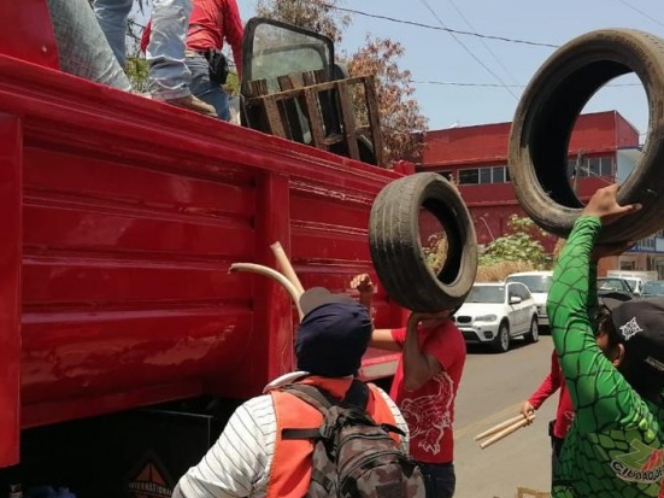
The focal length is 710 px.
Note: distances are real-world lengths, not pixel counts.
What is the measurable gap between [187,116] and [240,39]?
7.41ft

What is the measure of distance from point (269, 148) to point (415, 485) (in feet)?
5.02

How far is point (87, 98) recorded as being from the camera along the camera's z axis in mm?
2089

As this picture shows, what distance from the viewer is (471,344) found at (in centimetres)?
1591

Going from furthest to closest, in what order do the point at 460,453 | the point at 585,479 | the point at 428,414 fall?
1. the point at 460,453
2. the point at 428,414
3. the point at 585,479

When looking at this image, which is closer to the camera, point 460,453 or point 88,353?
point 88,353

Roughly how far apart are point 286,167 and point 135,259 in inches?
34.6

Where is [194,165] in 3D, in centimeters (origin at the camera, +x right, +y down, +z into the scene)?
(-49, -30, 256)

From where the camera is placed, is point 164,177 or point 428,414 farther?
point 428,414

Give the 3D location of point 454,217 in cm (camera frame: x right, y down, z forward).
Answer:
(56, -14, 323)

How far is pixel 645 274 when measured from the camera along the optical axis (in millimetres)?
31334

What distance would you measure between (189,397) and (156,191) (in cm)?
88

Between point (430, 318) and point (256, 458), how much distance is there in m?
1.66

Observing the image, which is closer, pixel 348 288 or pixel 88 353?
pixel 88 353

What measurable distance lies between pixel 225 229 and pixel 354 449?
1174 mm

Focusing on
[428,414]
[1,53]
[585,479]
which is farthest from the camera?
[428,414]

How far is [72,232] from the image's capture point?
83.3 inches

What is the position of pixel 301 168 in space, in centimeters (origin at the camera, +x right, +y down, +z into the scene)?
(-13, -35, 312)

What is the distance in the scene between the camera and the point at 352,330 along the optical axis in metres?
2.04

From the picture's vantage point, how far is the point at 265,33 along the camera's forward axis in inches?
169

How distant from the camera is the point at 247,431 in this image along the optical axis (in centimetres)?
191

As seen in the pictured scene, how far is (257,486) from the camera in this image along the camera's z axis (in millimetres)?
1903

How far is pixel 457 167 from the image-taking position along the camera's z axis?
127 ft
